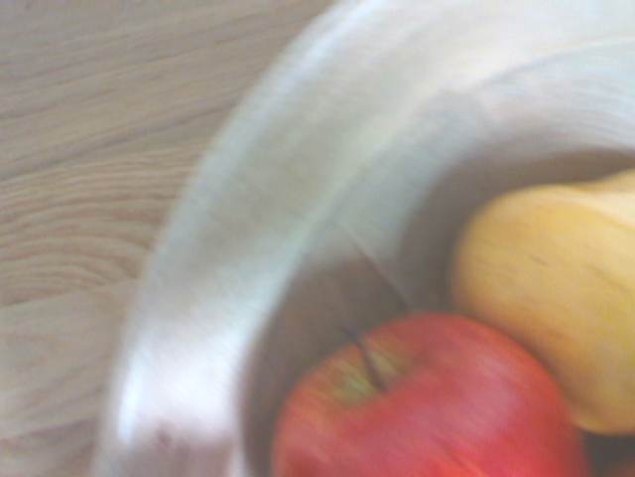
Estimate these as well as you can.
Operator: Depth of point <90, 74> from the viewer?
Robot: 25.9 cm.
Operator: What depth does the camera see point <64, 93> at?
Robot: 25.8 cm.
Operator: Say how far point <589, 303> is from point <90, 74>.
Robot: 21.4 cm.
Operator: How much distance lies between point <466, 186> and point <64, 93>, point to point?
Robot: 17.3 cm.
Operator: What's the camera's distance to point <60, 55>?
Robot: 25.9 cm.
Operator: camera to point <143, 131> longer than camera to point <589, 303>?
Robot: Yes.
